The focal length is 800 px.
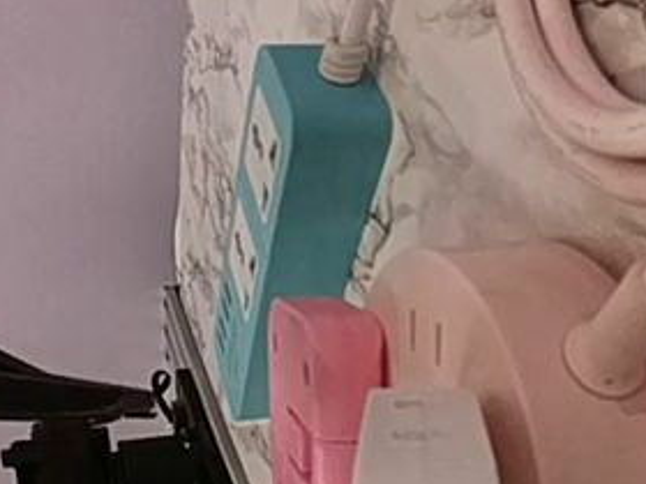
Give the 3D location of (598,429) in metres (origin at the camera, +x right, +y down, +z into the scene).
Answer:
(0.040, 0.028, 0.110)

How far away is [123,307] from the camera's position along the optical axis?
0.730 m

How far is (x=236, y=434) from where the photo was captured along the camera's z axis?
1.554ft

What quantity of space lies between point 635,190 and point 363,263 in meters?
0.140

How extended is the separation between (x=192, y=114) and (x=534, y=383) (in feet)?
1.545

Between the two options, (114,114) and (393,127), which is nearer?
(393,127)

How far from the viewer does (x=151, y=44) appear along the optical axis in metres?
0.626

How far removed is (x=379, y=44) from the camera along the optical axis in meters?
0.236

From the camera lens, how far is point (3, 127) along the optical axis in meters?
0.624

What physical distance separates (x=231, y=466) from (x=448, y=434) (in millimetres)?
424

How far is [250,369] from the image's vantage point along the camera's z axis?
0.972 ft

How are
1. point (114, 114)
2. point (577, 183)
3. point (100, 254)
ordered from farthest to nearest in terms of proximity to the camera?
point (100, 254)
point (114, 114)
point (577, 183)

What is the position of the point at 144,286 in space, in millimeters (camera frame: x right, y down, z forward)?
(-165, 41, 724)

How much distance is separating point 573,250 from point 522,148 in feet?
0.108

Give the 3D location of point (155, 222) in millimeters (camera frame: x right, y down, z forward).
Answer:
(-148, -17, 696)

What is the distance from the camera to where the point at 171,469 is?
546 mm

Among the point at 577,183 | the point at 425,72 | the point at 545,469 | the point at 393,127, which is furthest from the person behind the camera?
the point at 393,127

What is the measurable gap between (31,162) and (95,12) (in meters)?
0.137

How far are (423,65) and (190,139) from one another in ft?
1.262

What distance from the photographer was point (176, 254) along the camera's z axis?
2.151 ft

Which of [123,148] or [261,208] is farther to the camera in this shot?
[123,148]

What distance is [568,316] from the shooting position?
0.122 metres
